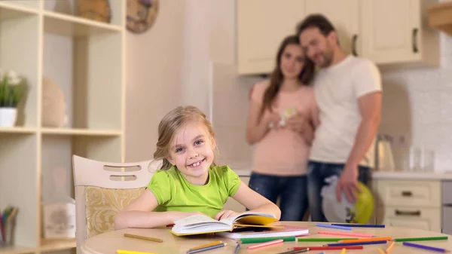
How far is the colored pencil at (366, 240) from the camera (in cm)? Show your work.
Edge pixels: (341, 241), (392, 238)
True span parallel to the image plane ≈ 11.7 cm
Apparent span = √((392 - 341)² + (241 - 238)²) = 51 px
Focal length ≈ 590 px
Distance from the camera = focal length × true span / apparent span = 590 × 11.7 / 51 = 135.4 cm
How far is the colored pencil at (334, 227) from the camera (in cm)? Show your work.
Edge pixels: (315, 224), (351, 229)
True span parallel to the image plane ≈ 9.9 cm
Apparent span = √((351 - 315)² + (229 - 224)²) = 36 px
Distance from the camera = focal length × true span / apparent span = 590 × 9.9 / 36 = 162.2 cm
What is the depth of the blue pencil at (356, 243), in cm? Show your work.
Edge pixels: (325, 245), (387, 242)
True span parallel to the image plane ≈ 14.1 cm
Apparent span = √((387 - 325)² + (245 - 242)²) = 62 px
Distance from the camera = focal length × true span / apparent span = 590 × 14.1 / 62 = 134.2 cm
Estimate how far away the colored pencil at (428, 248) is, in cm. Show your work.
Edge pixels: (402, 243), (449, 251)
True span parallel to the image plane ≈ 10.4 cm
Apparent span = √((449 - 402)² + (251 - 243)²) = 48 px
Distance from the camera = focal length × true span / apparent span = 590 × 10.4 / 48 = 127.8 cm
